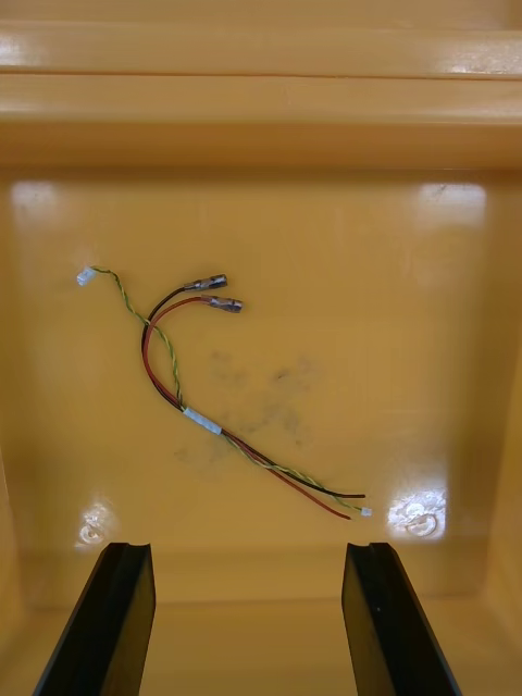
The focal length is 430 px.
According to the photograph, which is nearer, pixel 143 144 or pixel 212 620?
pixel 143 144

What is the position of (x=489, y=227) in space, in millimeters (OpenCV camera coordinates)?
(125, -63, 224)

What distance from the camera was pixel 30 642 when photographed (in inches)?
9.94

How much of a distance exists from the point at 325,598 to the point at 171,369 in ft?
0.600

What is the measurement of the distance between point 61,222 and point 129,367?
8.2 centimetres

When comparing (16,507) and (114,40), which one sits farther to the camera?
(16,507)

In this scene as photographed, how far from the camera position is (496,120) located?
0.500ft

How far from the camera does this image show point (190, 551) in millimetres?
265

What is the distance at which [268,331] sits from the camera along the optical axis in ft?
0.763

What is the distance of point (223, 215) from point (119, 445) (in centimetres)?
14.0

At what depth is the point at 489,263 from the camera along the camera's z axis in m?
0.229

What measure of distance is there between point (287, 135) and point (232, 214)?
60 mm

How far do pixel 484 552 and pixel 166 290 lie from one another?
0.848 ft

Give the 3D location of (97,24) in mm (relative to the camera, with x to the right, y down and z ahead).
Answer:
(-51, -106, 140)

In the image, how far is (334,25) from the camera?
19.7 cm

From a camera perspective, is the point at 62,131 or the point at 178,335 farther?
the point at 178,335

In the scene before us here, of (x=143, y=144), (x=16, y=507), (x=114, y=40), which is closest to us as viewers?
(x=114, y=40)

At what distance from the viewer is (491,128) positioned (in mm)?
156

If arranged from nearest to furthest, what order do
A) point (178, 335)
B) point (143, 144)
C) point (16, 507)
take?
point (143, 144), point (178, 335), point (16, 507)

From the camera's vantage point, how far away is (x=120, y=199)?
213 millimetres

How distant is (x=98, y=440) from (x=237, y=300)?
113 mm

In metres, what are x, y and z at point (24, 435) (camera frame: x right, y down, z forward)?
(-0.129, 0.050, 0.242)

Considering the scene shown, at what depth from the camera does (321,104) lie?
0.149 meters
